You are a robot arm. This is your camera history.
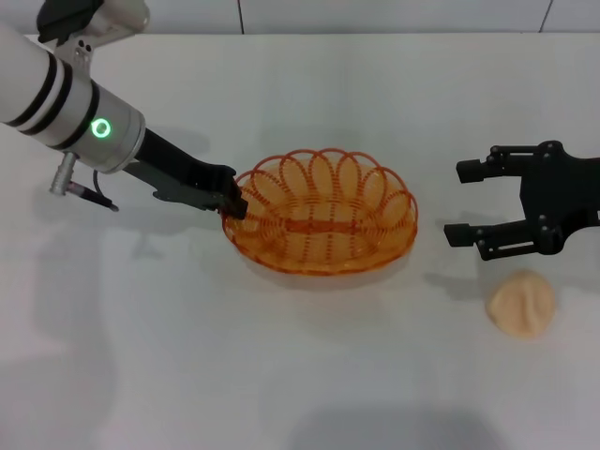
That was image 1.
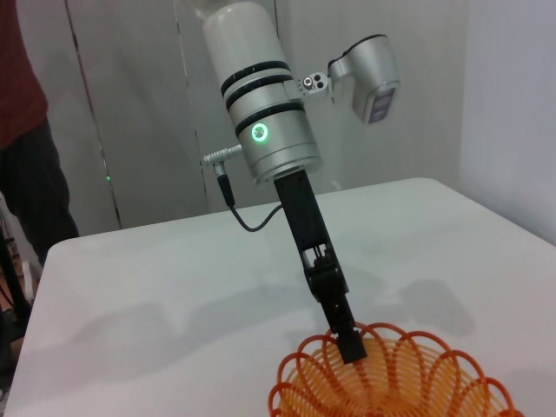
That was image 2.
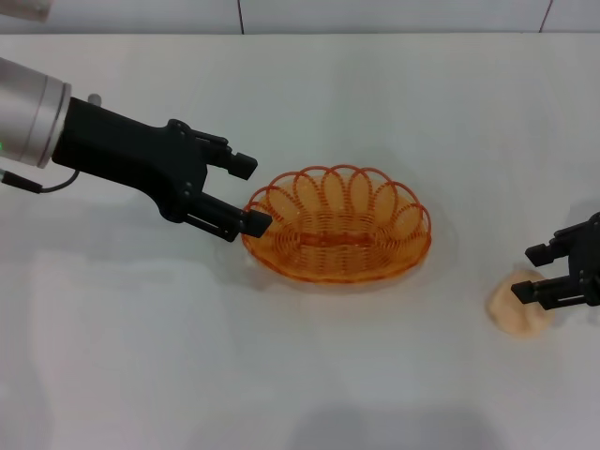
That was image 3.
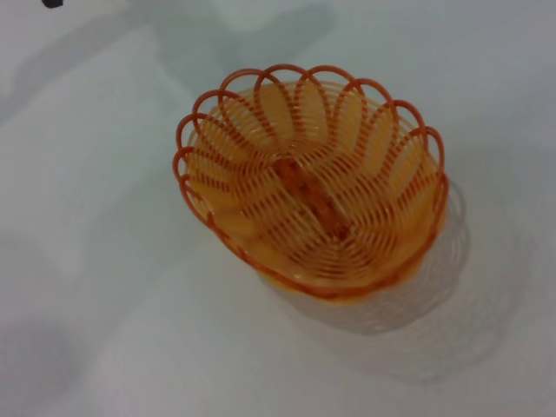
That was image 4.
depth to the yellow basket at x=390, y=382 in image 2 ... 39 centimetres
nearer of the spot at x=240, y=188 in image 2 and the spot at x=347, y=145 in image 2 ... The spot at x=347, y=145 in image 2
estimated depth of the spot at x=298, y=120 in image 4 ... 36 centimetres
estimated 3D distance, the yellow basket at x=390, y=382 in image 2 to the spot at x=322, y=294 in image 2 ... 10 centimetres
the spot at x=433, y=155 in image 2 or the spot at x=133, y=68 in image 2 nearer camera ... The spot at x=433, y=155 in image 2
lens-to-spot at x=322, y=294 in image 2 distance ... 35 centimetres
